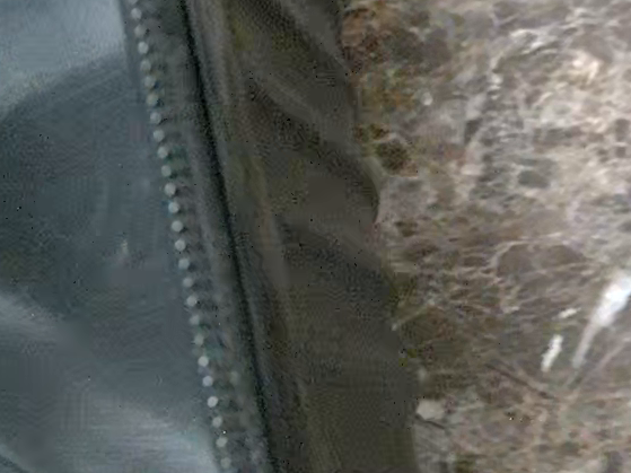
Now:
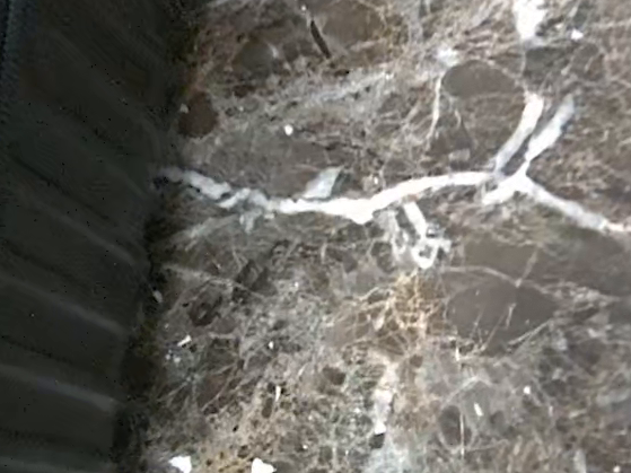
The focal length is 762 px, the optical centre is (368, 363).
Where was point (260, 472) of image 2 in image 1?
out of view
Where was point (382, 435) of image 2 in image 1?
out of view
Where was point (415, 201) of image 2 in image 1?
out of view
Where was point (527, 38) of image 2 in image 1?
out of view
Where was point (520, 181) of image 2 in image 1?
out of view
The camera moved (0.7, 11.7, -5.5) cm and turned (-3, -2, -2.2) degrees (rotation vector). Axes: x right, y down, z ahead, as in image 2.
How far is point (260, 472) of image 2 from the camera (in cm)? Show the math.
In image 1: out of view, so can't triangulate
Depth ≈ 22.0 cm
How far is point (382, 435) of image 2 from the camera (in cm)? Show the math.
In image 1: out of view, so can't triangulate
Depth ≈ 20.8 cm
